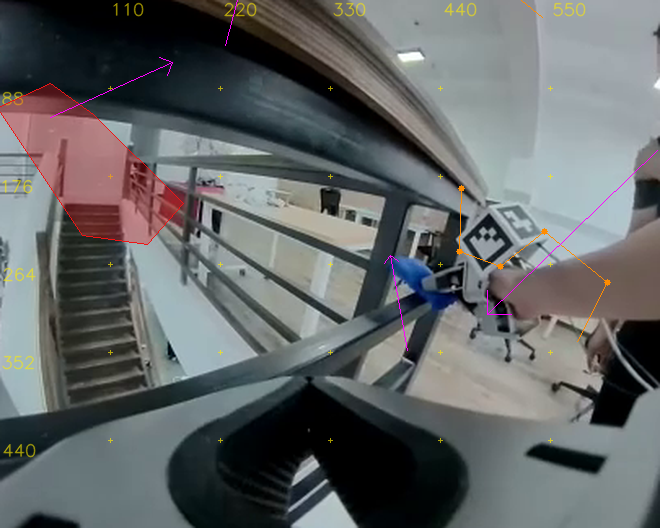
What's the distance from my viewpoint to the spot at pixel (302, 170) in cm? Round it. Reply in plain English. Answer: Somewhere near 73 centimetres.
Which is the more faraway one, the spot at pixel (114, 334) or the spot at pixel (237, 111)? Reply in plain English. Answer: That would be the spot at pixel (114, 334).
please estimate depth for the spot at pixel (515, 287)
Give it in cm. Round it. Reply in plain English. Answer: Roughly 30 centimetres.
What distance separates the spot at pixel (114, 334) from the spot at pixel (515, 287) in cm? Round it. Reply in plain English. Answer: ~454 centimetres
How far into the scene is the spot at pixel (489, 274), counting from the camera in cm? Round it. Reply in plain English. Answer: I'd say 31 centimetres.
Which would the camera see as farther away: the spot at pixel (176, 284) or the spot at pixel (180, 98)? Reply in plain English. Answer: The farther one is the spot at pixel (176, 284).
